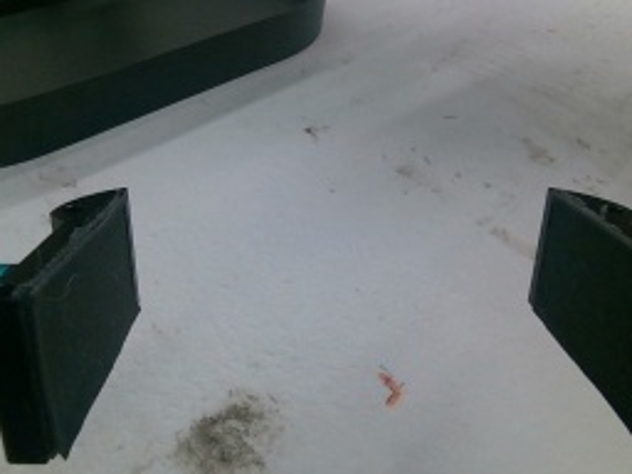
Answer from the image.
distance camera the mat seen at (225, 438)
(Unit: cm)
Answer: 16 cm
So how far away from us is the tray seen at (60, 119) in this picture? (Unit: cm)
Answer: 23 cm
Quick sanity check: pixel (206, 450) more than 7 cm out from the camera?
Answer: yes
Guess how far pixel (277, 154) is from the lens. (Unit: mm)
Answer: 251 mm
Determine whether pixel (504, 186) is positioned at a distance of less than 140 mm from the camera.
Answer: no
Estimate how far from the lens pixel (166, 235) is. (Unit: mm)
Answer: 208 mm
